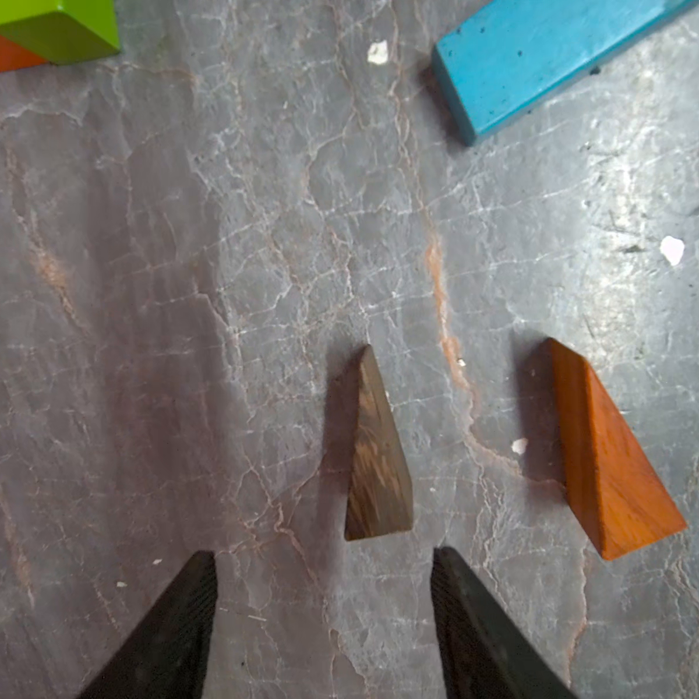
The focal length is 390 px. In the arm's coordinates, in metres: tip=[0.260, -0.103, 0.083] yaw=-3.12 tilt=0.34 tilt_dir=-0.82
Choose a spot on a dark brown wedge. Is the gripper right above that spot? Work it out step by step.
Dark brown wedge: pixel (374, 461)
Going straight down, the gripper lands at: (352, 472)
Gap right in the image ≈ 0.007 m
Gap up in the image ≈ 0.005 m
Image right, in the arm's axes = (cos(yaw), sin(yaw)) = (cos(-3.12), sin(-3.12)) = (-1.000, -0.022)
Image up, in the arm's axes = (-sin(yaw), cos(yaw)) = (0.022, -1.000)
Move = gap right × image right + gap up × image up = 0.007 × (-1.000, -0.022) + 0.005 × (0.022, -1.000) = (-0.007, -0.005) m
Goal = tip + move = (0.260, -0.103) + (-0.007, -0.005) = (0.253, -0.108) m
Length of the move = √((-0.007)² + (-0.005)²) = 0.009 m
Lined up (within 0.02 m)? 0.009 < 0.02, so yes
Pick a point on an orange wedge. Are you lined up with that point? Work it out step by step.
Orange wedge: pixel (610, 466)
Going straight down, the gripper lands at: (352, 472)
Gap right in the image ≈ 0.078 m
Gap up in the image ≈ 0.010 m
Image right, in the arm's axes = (cos(yaw), sin(yaw)) = (cos(-3.12), sin(-3.12)) = (-1.000, -0.022)
Image up, in the arm's axes = (-sin(yaw), cos(yaw)) = (0.022, -1.000)
Move = gap right × image right + gap up × image up = 0.078 × (-1.000, -0.022) + 0.010 × (0.022, -1.000) = (-0.078, -0.012) m
Goal = tip + move = (0.260, -0.103) + (-0.078, -0.012) = (0.182, -0.115) m
Length of the move = √((-0.078)² + (-0.012)²) = 0.079 m
Lined up (within 0.02 m)? 0.079 ≥ 0.02, so no
